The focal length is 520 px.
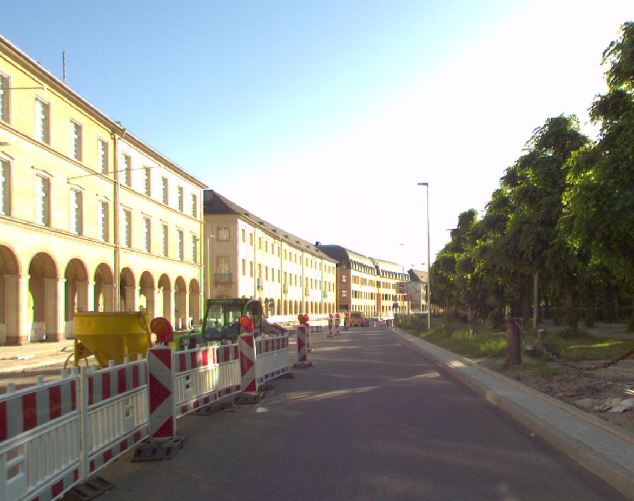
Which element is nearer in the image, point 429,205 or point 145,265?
point 429,205

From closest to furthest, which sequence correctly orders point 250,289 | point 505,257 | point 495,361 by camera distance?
point 495,361
point 505,257
point 250,289

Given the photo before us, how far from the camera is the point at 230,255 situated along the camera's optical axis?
211 feet

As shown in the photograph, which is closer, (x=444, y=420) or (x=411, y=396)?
(x=444, y=420)

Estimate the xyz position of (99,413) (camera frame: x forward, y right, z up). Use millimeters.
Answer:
(5254, -2053, -1565)

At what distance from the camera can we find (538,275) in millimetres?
27509

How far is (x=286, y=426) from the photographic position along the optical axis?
7026mm

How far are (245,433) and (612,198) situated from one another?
13508 millimetres

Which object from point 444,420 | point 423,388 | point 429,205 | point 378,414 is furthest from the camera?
point 429,205

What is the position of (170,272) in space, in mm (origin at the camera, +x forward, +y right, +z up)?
(45215, -11611, -2036)

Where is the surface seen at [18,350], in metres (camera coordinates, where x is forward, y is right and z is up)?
(24.67, -12.84, -4.44)

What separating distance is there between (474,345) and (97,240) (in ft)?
87.6

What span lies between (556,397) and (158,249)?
129 feet

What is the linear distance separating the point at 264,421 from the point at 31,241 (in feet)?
80.6

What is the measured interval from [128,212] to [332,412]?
34087 mm

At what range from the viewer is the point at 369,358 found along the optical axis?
1691 cm

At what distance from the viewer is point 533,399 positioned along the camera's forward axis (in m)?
7.36

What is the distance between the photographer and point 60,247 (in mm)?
30587

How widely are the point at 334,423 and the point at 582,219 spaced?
466 inches

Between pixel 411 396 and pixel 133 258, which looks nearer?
pixel 411 396

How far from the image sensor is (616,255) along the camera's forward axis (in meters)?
15.6

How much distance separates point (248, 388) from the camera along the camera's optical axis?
957 cm

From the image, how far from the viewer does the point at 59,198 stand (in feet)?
101
